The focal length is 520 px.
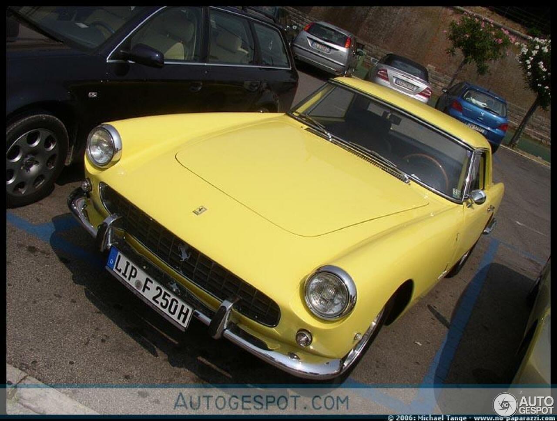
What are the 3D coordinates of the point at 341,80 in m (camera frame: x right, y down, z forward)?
(0.55, -1.13, 4.56)

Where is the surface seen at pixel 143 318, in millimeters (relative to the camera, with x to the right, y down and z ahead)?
(-802, 640, 3105)

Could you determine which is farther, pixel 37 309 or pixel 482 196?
pixel 482 196

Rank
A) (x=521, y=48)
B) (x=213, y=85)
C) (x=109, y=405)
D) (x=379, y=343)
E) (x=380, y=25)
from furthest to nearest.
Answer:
(x=380, y=25) → (x=521, y=48) → (x=213, y=85) → (x=379, y=343) → (x=109, y=405)

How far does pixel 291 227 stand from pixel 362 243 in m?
0.39

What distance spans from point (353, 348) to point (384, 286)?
37 centimetres

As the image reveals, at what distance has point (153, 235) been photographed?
286 cm

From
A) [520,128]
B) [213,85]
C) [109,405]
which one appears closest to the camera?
[109,405]

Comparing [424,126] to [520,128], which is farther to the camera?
[520,128]

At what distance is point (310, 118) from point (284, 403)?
7.58 feet

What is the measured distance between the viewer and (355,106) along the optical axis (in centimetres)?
429

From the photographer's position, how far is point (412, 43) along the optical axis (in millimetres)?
28188

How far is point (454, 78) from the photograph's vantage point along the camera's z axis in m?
23.8

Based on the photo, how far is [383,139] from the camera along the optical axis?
4.02 m

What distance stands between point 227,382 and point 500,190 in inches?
137

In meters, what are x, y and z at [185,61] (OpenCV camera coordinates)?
(-0.84, -1.34, 4.72)

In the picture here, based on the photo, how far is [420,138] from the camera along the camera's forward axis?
4.06m

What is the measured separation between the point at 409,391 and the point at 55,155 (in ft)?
9.55

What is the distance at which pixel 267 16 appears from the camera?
6160mm

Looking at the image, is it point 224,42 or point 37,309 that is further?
point 224,42

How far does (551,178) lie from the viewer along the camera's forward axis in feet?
10.6

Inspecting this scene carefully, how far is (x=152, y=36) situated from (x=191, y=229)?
2.44 m

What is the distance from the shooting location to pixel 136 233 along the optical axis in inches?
116
